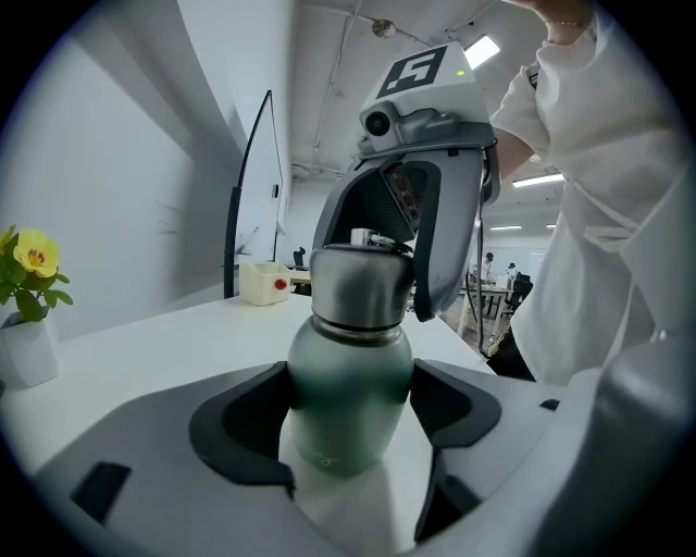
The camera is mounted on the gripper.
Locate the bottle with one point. (x=348, y=375)
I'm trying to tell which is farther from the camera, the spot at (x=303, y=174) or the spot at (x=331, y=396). The spot at (x=303, y=174).
